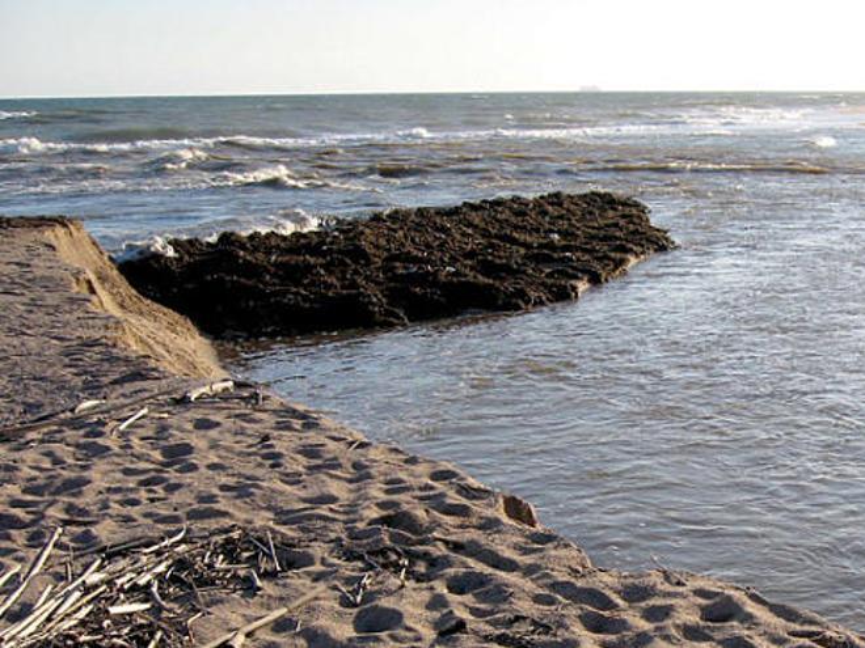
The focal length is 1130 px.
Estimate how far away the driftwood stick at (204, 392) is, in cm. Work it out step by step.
Opposite edges: (181, 398), (235, 383)
Real size: about 34.0 cm
Size in the image = sqrt((235 - 181)^2 + (398 - 383)^2) = 56 px
Distance = focal length * real size / size in the image = 1130 * 34.0 / 56 = 686.1 cm
